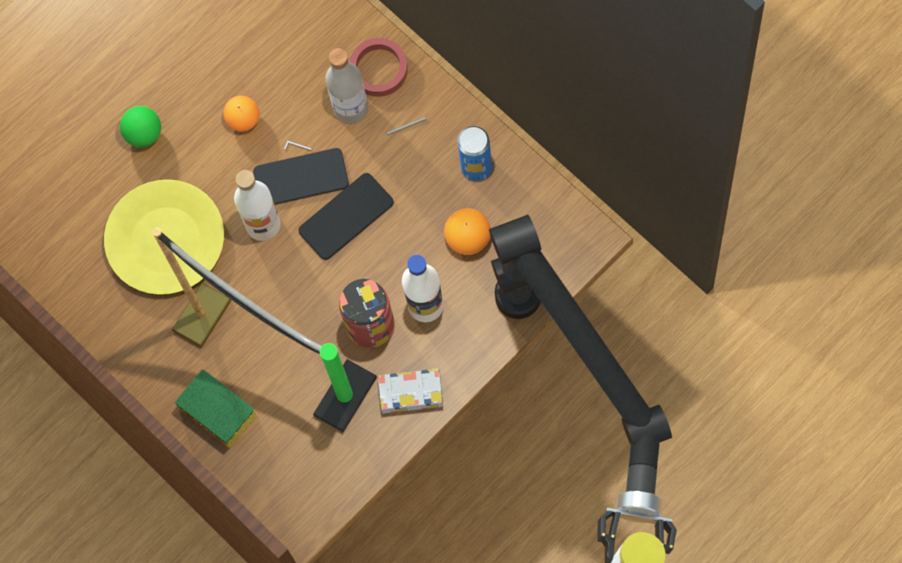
Not the pixel distance, the real one: how far is the sponge seen at (215, 408) from the box seen at (410, 390) (feet)? Just the number.
=> 1.1
I'm wondering how far the phone seen at (304, 175) is from the jar seen at (366, 313). Use feet. Just the number.
=> 1.1
What's the camera's distance to the sponge seen at (215, 408) (feet)? Just the number.
=> 13.0
the camera and the jar seen at (366, 313) less than 17 ft apart? (yes/no)
=> yes
Using depth, how far is the spot at pixel (620, 502) from the spot at pixel (431, 295) (feet)? Just the number.
=> 1.5
Depth-wise, the spot at pixel (774, 51) or the spot at pixel (620, 502): which comes first?
=> spot at pixel (620, 502)
